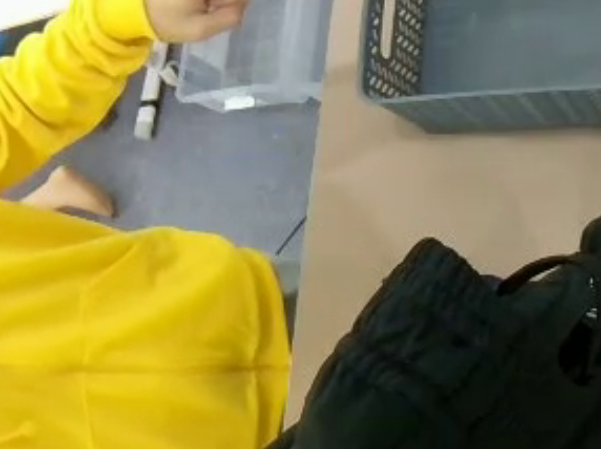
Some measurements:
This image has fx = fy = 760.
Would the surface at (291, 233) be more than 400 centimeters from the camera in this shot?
no
